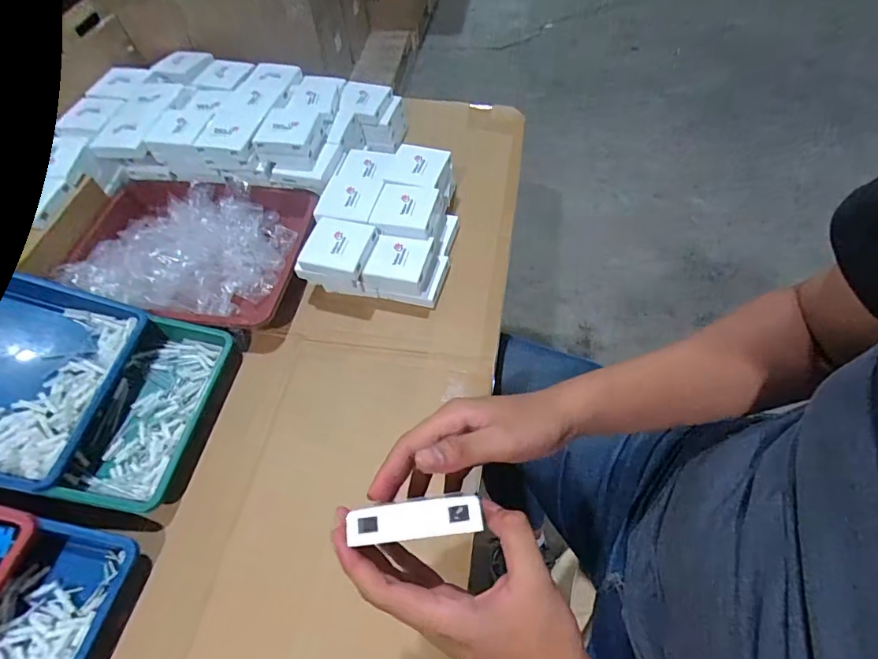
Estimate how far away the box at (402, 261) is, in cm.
65.8
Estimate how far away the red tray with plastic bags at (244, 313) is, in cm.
70.9
